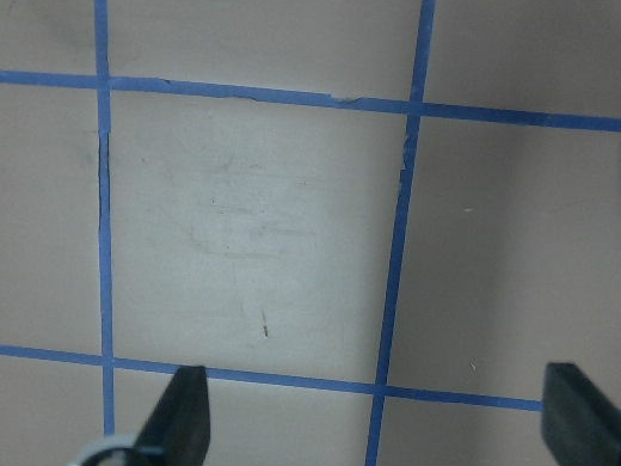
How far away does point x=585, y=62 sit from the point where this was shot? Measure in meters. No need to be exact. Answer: The camera is 0.40 meters from point x=585, y=62.
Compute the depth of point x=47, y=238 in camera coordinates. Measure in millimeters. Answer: I'd estimate 471 millimeters.
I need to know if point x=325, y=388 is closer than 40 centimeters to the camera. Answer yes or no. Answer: No
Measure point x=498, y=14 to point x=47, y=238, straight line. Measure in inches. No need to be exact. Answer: ~16 inches
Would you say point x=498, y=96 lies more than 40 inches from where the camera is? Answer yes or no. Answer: No
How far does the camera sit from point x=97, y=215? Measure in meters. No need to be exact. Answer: Depth: 0.46 meters.
